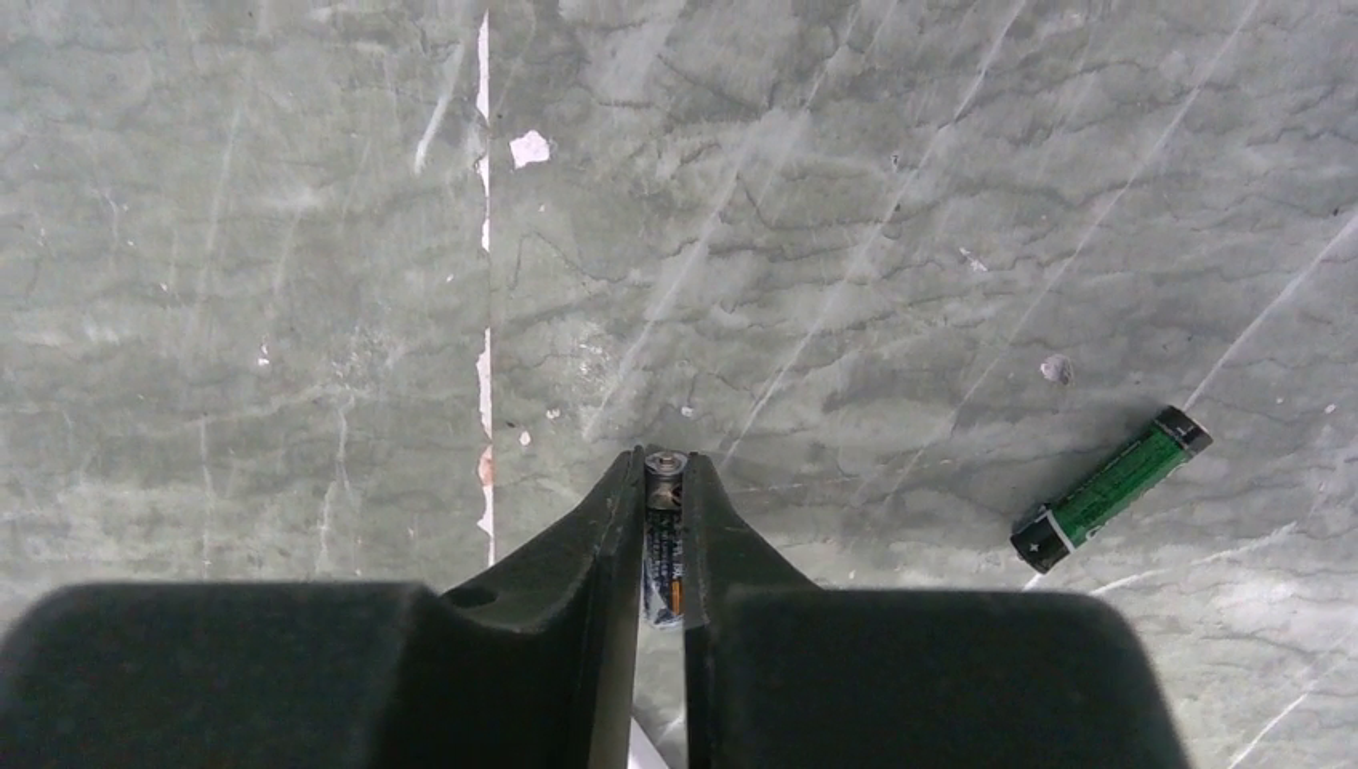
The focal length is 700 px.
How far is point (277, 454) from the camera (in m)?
0.158
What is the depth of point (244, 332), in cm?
14.7
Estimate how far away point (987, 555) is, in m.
0.156
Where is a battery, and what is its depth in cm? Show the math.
Position in the image: (1062, 524)
Edge pixels: (1021, 555), (1194, 423)
Apparent size = sqrt((1194 - 1021)^2 + (555 - 423)^2) = 218 px
Actual size: about 4.2 cm
Depth = focal length * actual size / apparent size = 700 * 4.2 / 218 = 13.5 cm
